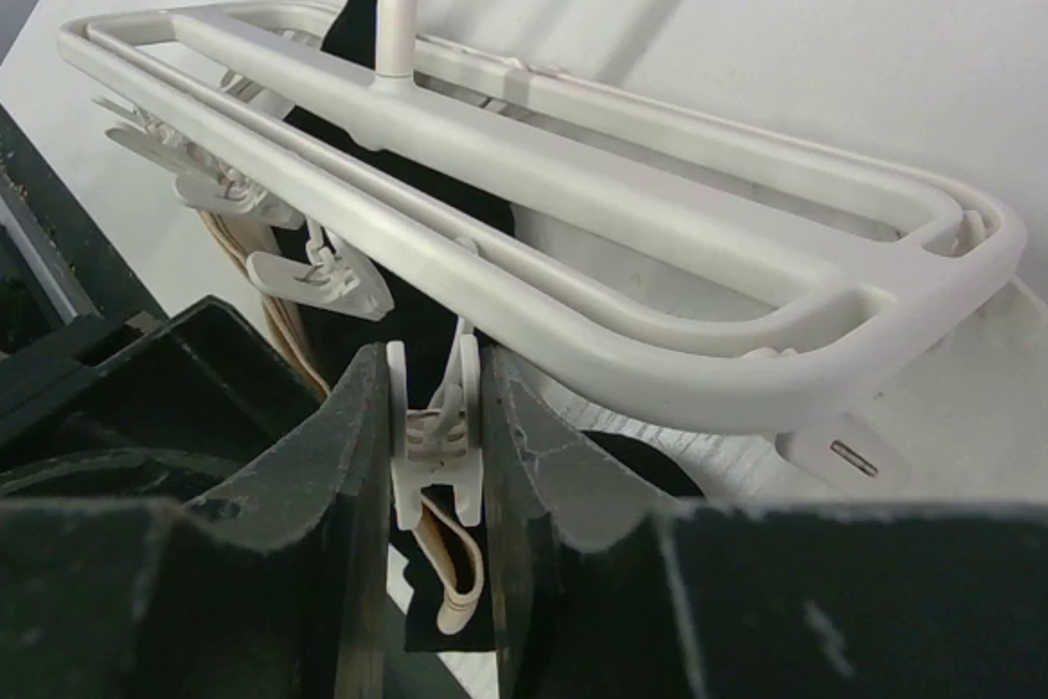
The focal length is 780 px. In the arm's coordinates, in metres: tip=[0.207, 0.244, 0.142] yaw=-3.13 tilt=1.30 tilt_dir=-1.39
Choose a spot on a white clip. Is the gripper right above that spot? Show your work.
White clip: at (335, 283)
Where the gripper would land: (658, 446)
Gap right in the image ≈ -0.076 m
Gap up in the image ≈ 0.049 m
Image right, in the arm's axes = (cos(yaw), sin(yaw)) = (cos(-3.13), sin(-3.13)) = (-1.000, -0.012)
Image up, in the arm's axes = (-sin(yaw), cos(yaw)) = (0.012, -1.000)
Move = gap right × image right + gap up × image up = -0.076 × (-1.000, -0.012) + 0.049 × (0.012, -1.000) = (0.077, -0.048) m
Goal = tip + move = (0.207, 0.244) + (0.077, -0.048) = (0.284, 0.196) m
Distance to move = √(0.077² + (-0.048)²) = 0.091 m
Lined up (within 0.02 m)? 0.091 ≥ 0.02, so no
